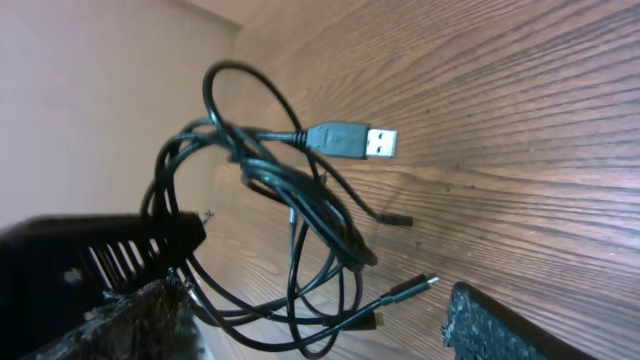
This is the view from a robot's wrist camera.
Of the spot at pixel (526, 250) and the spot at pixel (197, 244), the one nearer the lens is the spot at pixel (197, 244).
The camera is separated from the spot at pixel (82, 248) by 143 millimetres.
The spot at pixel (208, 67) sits 905 millimetres from the camera.
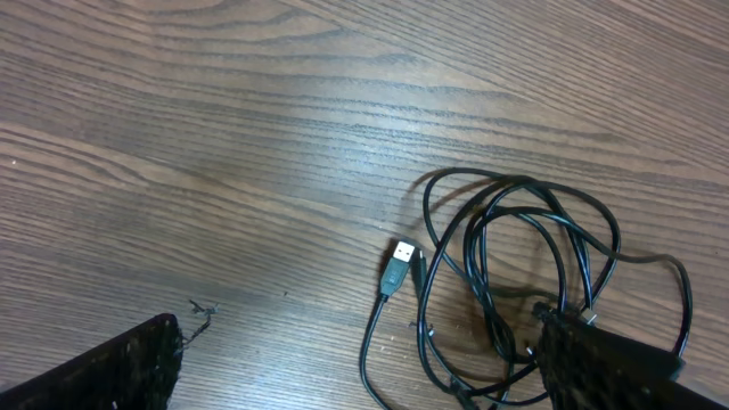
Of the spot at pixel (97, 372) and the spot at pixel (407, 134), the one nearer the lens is the spot at pixel (97, 372).
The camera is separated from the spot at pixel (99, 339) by 244 millimetres.
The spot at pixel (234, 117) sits 243 millimetres from the camera.
